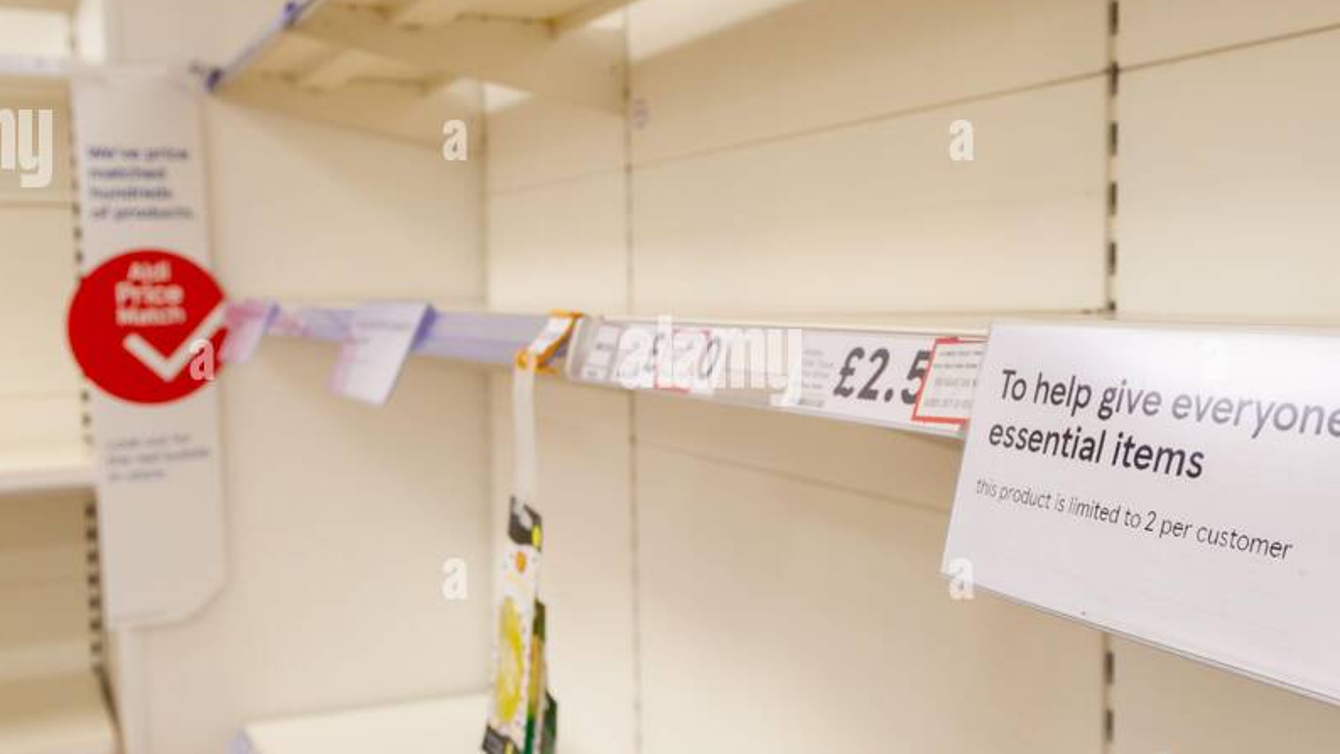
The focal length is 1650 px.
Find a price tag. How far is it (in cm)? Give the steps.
Pixel: (869, 377)
Edges: (788, 380), (974, 377)
Size in pixels = √((974 - 788)² + (380 - 377)²) = 186 px
Actual size ≈ 6.2 cm
Distance = focal length · actual size / size in pixels = 1650 · 6.2 / 186 = 55.0 cm
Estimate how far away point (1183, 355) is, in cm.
43.9
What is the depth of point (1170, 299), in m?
0.656
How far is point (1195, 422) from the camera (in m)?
0.433
